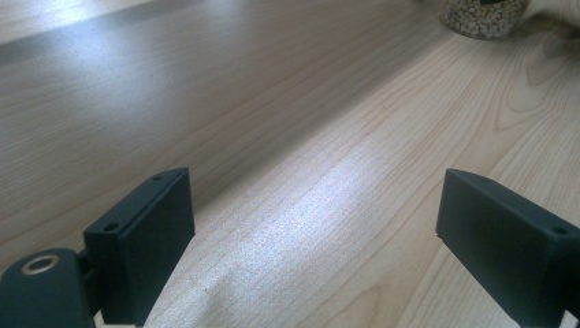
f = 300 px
closer one? pixel 579,134 / pixel 323,272

Pixel 323,272.

Give the range difference of pixel 404,75 relative to pixel 445,287. Answer in centimetres.

9.5 centimetres.

Could you estimate how far pixel 527,59 is from the camera? Answer in centimetres.

24.9 centimetres.

In three-dimensional space, how far apart are pixel 234,21 and pixel 579,134? Answer in centimetres.

27.2 centimetres.

Which one is farther, camera-wise: pixel 234,21 or pixel 416,142?

Pixel 234,21.

Please give distance of pixel 445,287 from pixel 527,59. Answer in centimetres.

22.9 centimetres.

